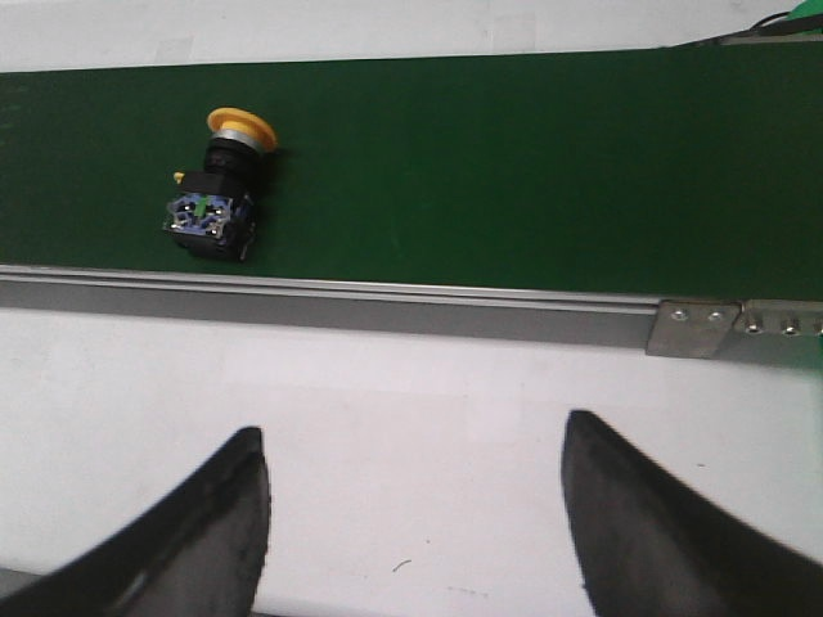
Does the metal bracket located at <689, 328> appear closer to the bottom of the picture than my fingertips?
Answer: No
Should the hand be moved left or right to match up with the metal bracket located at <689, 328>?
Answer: Right
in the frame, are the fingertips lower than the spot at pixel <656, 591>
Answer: No
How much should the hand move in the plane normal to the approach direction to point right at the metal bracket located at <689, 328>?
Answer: 5.1in to the right / 2.0in down
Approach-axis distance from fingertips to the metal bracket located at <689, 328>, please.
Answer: 7.2in
